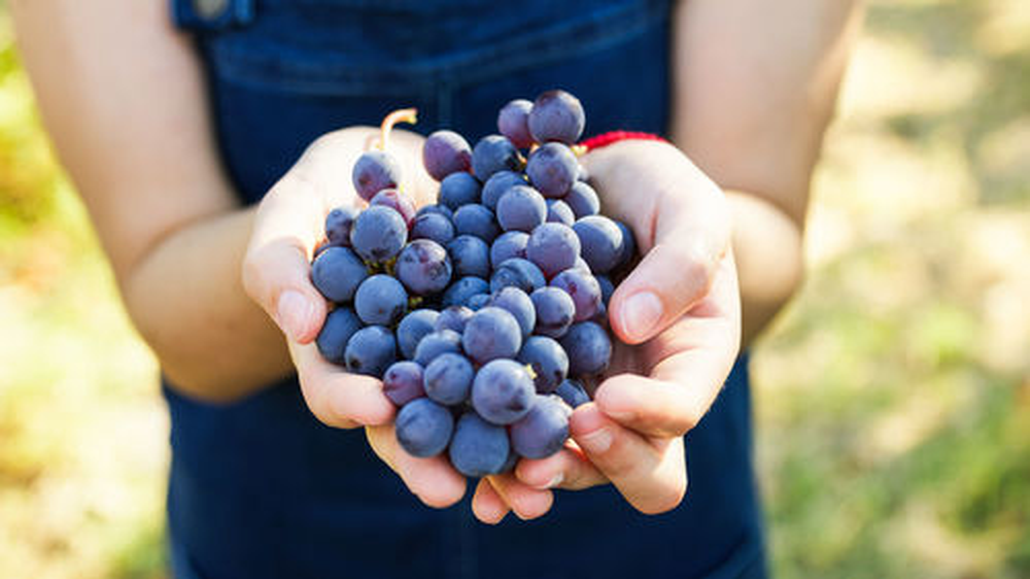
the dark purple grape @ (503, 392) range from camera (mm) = 443
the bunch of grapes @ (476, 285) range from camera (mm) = 491
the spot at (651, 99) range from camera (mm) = 633
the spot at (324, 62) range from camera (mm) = 597
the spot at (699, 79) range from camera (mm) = 615
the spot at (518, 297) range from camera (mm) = 465
